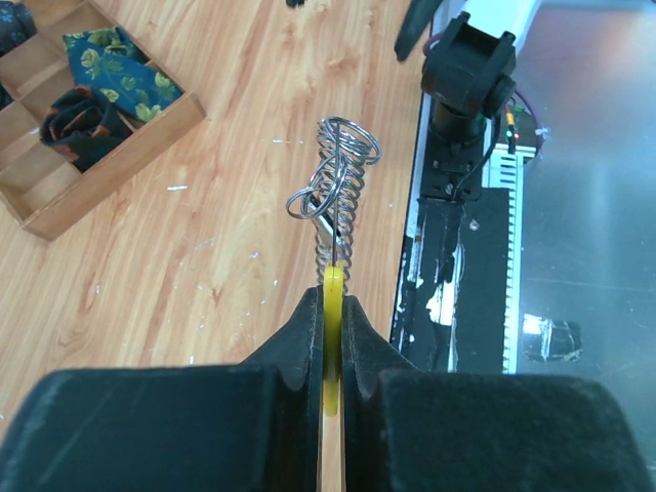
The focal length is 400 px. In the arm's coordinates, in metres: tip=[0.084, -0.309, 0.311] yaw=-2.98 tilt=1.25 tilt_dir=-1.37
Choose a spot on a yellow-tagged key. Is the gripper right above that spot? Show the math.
Yellow-tagged key: pixel (333, 274)
Going straight down, the gripper lands at: (332, 299)
Error right in the picture ≈ 0.004 m
Error up in the picture ≈ 0.000 m
Picture right, in the arm's axes = (cos(yaw), sin(yaw)) = (cos(-2.98), sin(-2.98)) = (-0.987, -0.161)
Picture up, in the arm's axes = (-sin(yaw), cos(yaw)) = (0.161, -0.987)
Move = error right · picture right + error up · picture up = 0.004 · (-0.987, -0.161) + 0.000 · (0.161, -0.987) = (-0.004, -0.001) m
Goal = tip + move = (0.084, -0.309) + (-0.004, -0.001) = (0.080, -0.310) m
Distance to move = √((-0.004)² + (-0.001)²) = 0.004 m
Lined up (within 0.02 m)? 0.004 < 0.02, so yes
